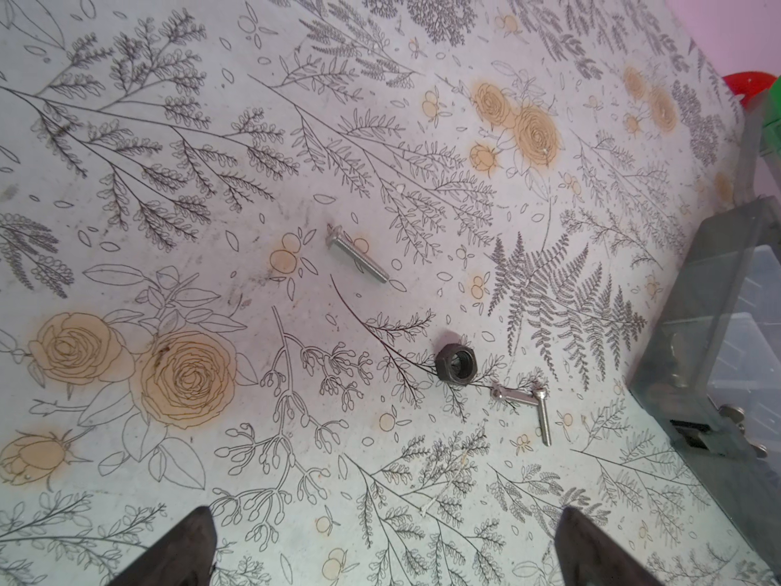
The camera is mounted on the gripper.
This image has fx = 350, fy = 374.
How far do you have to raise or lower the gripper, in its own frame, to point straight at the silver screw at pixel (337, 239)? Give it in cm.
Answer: 4.3 cm up
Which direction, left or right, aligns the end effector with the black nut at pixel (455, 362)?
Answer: right
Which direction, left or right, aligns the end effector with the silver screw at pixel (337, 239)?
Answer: left
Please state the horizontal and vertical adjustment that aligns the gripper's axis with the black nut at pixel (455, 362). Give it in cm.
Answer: 3.8 cm right / 2.3 cm down
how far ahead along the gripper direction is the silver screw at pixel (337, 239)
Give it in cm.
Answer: 11.4 cm
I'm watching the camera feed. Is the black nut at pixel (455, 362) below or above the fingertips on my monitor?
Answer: above
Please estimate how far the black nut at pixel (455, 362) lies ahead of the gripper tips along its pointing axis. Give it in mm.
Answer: 109 mm
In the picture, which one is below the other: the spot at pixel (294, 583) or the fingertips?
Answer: the spot at pixel (294, 583)
